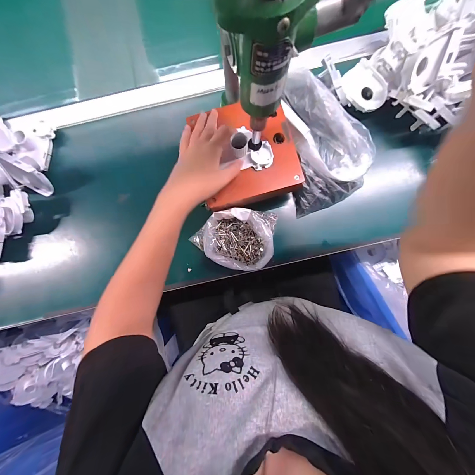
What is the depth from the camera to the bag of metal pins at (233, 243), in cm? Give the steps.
Opposite edges: (189, 239), (273, 239)
True span across the line of sight ≈ 14.1 cm
Apparent span = 273 - 189 = 84 px
Focal length ≈ 220 px
Distance from the camera = focal length · true span / apparent span = 220 · 14.1 / 84 = 36.9 cm
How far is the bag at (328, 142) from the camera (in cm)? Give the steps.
Opposite edges: (300, 68), (319, 211)
True span across the line of sight ≈ 25.2 cm
Apparent span = √((319 - 300)² + (211 - 68)²) = 144 px
Distance from the camera = focal length · true span / apparent span = 220 · 25.2 / 144 = 38.5 cm
